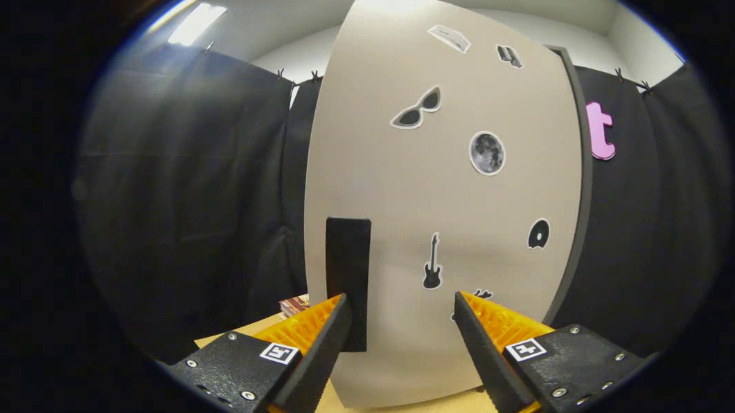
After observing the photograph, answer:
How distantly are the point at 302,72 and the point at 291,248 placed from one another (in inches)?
55.00

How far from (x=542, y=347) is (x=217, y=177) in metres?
1.062

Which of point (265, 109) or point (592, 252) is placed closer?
point (592, 252)

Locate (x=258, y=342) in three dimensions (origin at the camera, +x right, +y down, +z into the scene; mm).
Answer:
(-54, 70, 77)

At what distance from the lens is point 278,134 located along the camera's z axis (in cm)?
112.1

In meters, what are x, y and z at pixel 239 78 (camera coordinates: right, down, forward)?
(-0.685, -0.717, 0.826)

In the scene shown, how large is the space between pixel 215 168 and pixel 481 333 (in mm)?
1036

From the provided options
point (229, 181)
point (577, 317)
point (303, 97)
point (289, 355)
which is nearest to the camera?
point (289, 355)

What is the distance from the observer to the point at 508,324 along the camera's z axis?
0.089m

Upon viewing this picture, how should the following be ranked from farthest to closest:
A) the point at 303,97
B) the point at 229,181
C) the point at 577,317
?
1. the point at 303,97
2. the point at 229,181
3. the point at 577,317

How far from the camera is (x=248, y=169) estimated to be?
95.6cm

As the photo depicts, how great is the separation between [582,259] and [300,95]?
5.384 ft

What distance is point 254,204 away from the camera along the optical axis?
3.257 ft

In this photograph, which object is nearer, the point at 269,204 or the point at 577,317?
the point at 577,317

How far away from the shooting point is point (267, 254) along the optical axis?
3.336ft

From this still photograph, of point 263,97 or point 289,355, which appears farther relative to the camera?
point 263,97

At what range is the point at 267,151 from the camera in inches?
41.41

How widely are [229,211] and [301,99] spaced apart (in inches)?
33.20

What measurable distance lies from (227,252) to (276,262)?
0.259m

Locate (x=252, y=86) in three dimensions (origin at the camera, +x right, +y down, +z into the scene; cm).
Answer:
(-63.8, -70.5, 91.8)

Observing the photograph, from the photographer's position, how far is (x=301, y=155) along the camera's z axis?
1117 mm

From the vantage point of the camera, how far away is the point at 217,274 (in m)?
0.816

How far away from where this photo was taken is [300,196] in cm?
108.8
